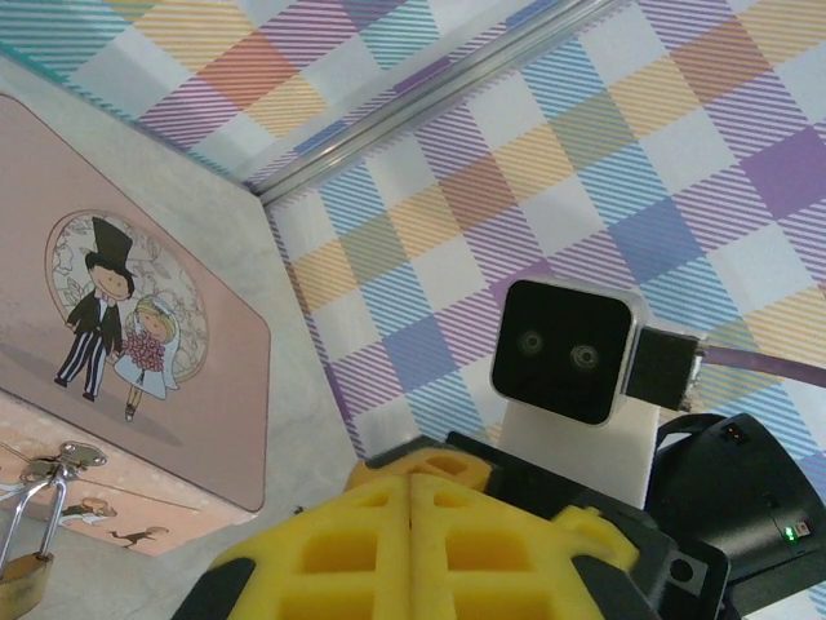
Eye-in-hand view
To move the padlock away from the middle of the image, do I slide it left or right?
left
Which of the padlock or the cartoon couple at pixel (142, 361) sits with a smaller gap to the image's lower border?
the padlock
